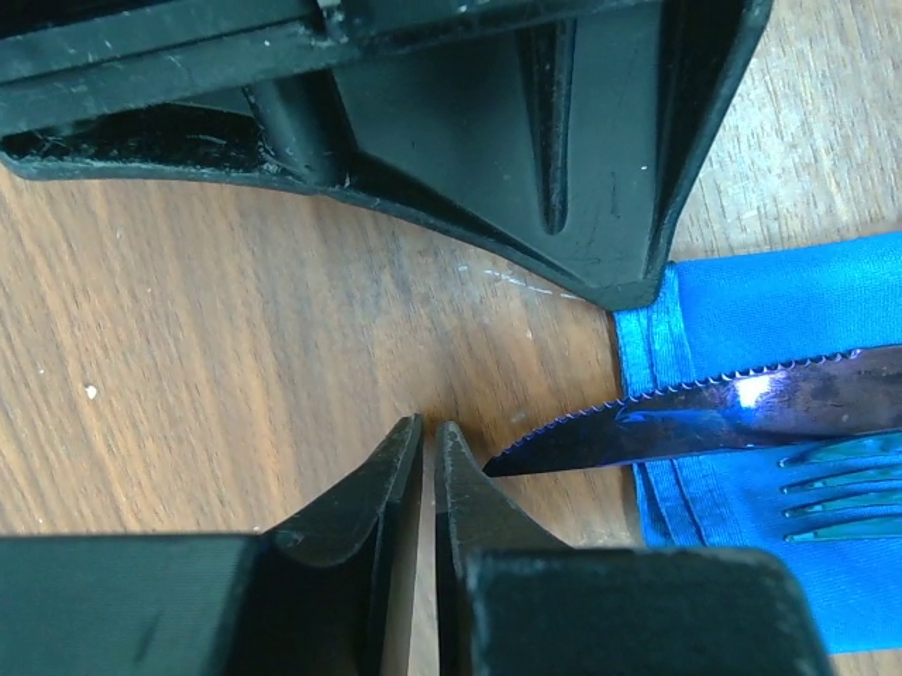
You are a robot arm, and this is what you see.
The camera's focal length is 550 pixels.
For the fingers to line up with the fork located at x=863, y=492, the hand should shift 9.5 cm to the right.
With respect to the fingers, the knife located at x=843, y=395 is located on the right.
